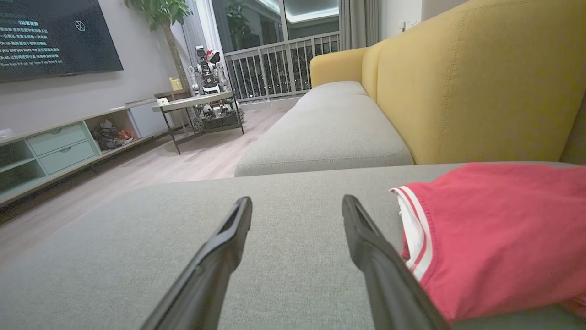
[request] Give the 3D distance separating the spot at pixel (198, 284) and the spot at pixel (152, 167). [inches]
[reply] 85.3 in.
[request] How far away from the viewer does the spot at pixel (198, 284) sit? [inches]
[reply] 2.5 in.
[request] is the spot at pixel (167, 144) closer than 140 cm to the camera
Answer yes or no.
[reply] No.
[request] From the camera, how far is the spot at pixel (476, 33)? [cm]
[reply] 42.5 cm.
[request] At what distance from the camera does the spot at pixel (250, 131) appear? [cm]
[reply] 242.8 cm.
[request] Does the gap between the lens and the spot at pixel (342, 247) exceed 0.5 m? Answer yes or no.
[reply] No.
